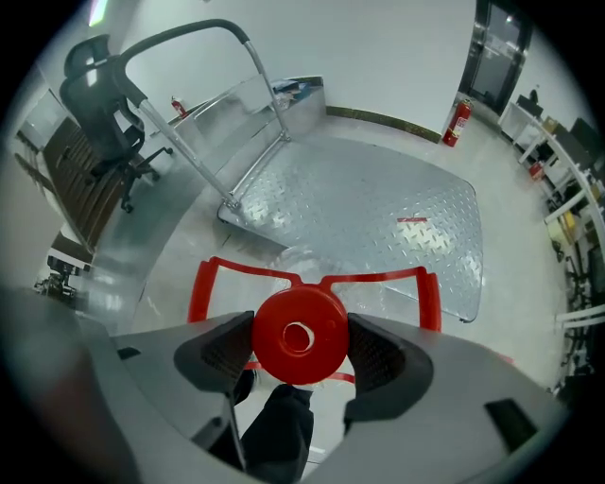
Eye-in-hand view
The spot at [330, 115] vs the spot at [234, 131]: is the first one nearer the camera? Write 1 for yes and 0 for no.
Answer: 0
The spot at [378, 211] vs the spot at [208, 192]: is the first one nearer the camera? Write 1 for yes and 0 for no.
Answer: 1
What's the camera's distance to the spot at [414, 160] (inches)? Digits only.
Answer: 20.1
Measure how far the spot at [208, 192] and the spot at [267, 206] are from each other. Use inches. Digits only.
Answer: 11.2
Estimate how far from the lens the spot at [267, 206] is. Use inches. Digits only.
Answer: 20.8
